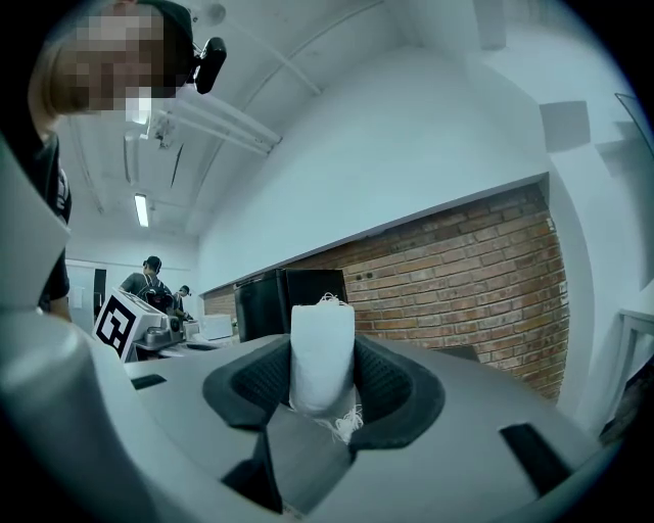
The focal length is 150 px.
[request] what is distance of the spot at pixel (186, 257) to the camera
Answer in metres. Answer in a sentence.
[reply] Along the camera's viewing axis, the spot at pixel (186, 257) is 3.028 metres out.
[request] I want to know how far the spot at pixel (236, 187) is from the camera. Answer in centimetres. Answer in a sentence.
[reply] The camera sees the spot at pixel (236, 187) at a depth of 201.8 centimetres.
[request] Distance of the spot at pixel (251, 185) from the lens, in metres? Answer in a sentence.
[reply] The range from the camera to the spot at pixel (251, 185) is 1.673 metres.
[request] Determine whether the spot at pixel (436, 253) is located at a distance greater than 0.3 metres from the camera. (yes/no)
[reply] yes
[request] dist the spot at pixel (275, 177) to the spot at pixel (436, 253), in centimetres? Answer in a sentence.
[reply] The actual distance between the spot at pixel (275, 177) and the spot at pixel (436, 253) is close to 147.0 centimetres.
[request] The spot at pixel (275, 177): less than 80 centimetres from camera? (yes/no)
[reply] no
